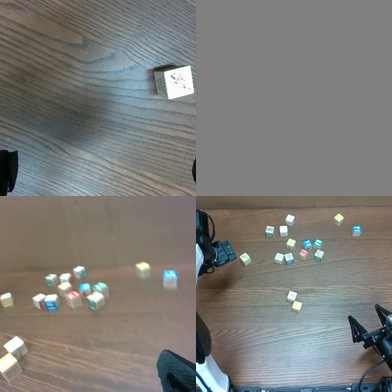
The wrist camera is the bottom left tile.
<question>If the gripper moves 50 cm in the direction it points, is it still short of the letter block @ (70, 295), or not? Yes or no?</question>
<answer>No</answer>
<question>Need the left-right offset of the letter block @ (70, 295) wrt the fingertips. Measure in cm. Positive means right.</question>
<answer>-1.2</answer>
